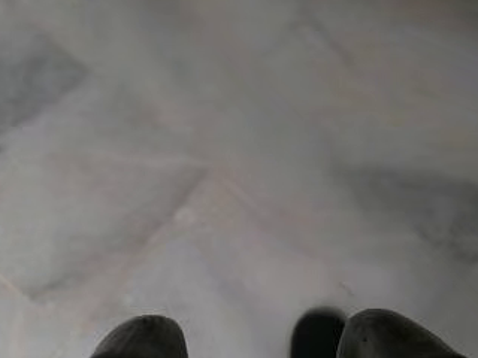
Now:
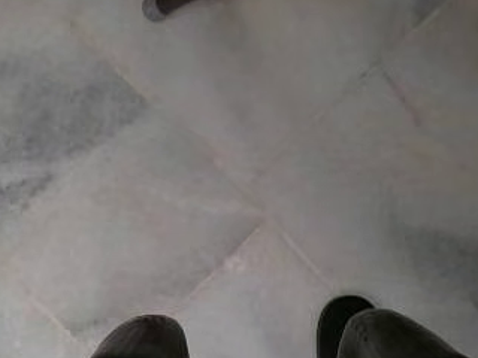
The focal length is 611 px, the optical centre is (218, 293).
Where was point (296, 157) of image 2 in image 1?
[234, 107]
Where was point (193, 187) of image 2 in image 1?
[137, 145]
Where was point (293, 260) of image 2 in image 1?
[240, 207]
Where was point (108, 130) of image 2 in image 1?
[51, 98]
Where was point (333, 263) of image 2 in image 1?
[279, 206]
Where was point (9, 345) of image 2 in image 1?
out of view
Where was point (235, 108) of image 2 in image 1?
[172, 66]
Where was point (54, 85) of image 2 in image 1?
out of view
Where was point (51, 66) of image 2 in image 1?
out of view
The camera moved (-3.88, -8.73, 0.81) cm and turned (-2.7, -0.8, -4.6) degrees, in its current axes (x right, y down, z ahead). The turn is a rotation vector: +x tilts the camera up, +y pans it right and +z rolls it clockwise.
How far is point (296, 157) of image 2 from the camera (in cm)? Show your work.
In image 1: (234, 107)
Lens distortion: small
With the camera's turn undone = (234, 107) rotated by (2.7, 0.8, 4.6) degrees = (259, 77)
Parallax in y = 77 - 157 = -80 px
Pixels from centre = 77 - 293 = -216 px
Depth = (focal length × move down - pixels from centre × move ahead) / parallax = (611 × (-8.73) - (-216) × 0.81) / (-80) = (-5334.03 - (-174.96)) / (-80) = -5159.07 / (-80) = 64.5 cm
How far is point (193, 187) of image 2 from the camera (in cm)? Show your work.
In image 1: (137, 145)
Lens distortion: small
With the camera's turn undone = (137, 145) rotated by (2.7, 0.8, 4.6) degrees = (158, 109)
Parallax in y = 109 - 187 = -78 px
Pixels from centre = 109 - 293 = -184 px
Depth = (focal length × move down - pixels from centre × move ahead) / parallax = (611 × (-8.73) - (-184) × 0.81) / (-78) = (-5334.03 - (-149.04)) / (-78) = -5184.99 / (-78) = 66.5 cm
